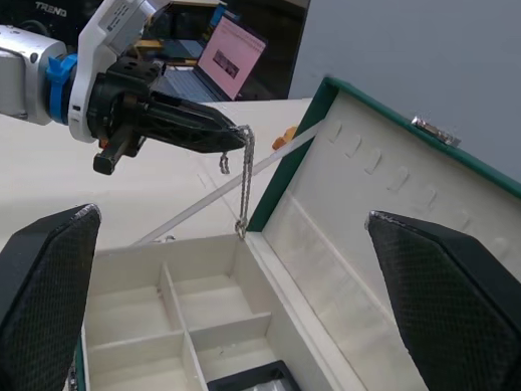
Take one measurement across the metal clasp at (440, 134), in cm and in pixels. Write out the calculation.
Actual size ≈ 3.2 cm
Edge pixels: (413, 120), (458, 144)
Apparent size = √((458 − 413)² + (144 − 120)²) = 51 px
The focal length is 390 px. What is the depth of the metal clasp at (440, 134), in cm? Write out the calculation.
Depth = focal length × actual size / apparent size = 390 × 3.2 / 51 = 24.5 cm
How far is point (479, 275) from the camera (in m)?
0.067
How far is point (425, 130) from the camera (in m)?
0.255
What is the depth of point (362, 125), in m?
0.311
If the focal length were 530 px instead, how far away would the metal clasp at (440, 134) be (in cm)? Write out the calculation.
Depth = focal length × actual size / apparent size = 530 × 3.2 / 51 = 33.3 cm
